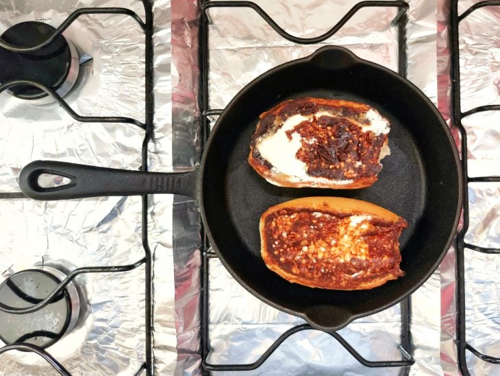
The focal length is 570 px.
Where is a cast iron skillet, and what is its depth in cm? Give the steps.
Position in the image: (249, 194)
Edge pixels: (23, 187), (458, 180)
Size in the image = √((458 - 23)² + (187 - 180)²) = 435 px
True size ≈ 37.5 cm
Depth = focal length · true size / size in the image = 570 · 37.5 / 435 = 49.1 cm
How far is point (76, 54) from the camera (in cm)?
51.1
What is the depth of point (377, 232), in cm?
46.6
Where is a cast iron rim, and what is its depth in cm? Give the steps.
Position in the image: (440, 128)
Edge pixels: (327, 330), (344, 48)
Size in the image = √((344 - 327)² + (330 - 48)²) = 283 px
True size ≈ 22.6 cm
Depth = focal length · true size / size in the image = 570 · 22.6 / 283 = 45.5 cm
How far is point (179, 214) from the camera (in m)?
0.501
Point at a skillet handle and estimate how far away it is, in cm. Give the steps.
Position in the image: (101, 181)
Edge pixels: (19, 180), (194, 184)
Size in the image = √((194 - 19)² + (184 - 180)²) = 175 px
True size ≈ 13.0 cm
Depth = focal length · true size / size in the image = 570 · 13.0 / 175 = 42.3 cm
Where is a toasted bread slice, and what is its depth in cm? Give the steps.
Position in the image: (332, 242)
Edge pixels: (261, 235), (398, 249)
Size in the image = √((398 - 261)² + (249 - 235)²) = 138 px
True size ≈ 11.3 cm
Depth = focal length · true size / size in the image = 570 · 11.3 / 138 = 46.7 cm
